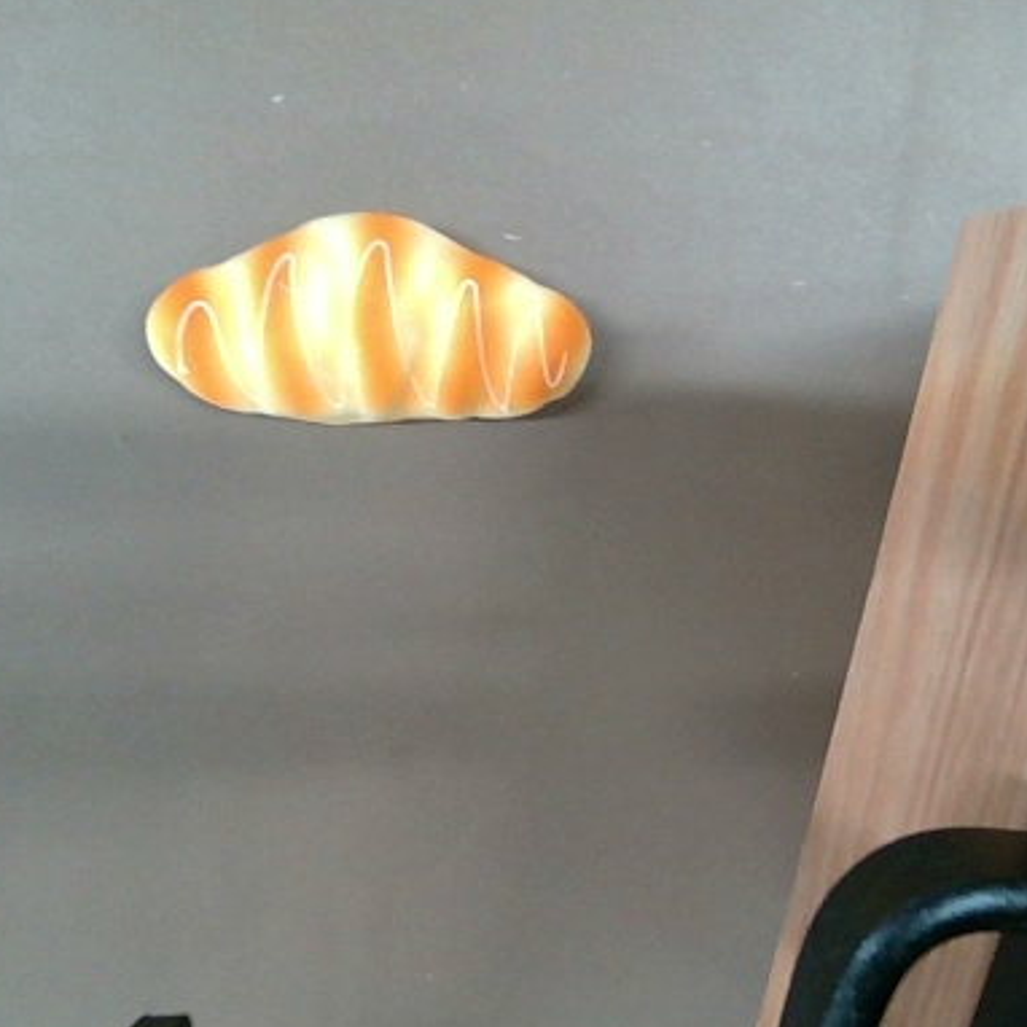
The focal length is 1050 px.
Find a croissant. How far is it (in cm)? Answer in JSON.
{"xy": [369, 315], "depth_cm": 30.7}
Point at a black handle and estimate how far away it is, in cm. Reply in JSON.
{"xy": [848, 947], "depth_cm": 12.7}
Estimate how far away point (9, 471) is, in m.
0.35
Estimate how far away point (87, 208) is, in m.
0.33
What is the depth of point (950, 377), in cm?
19.6
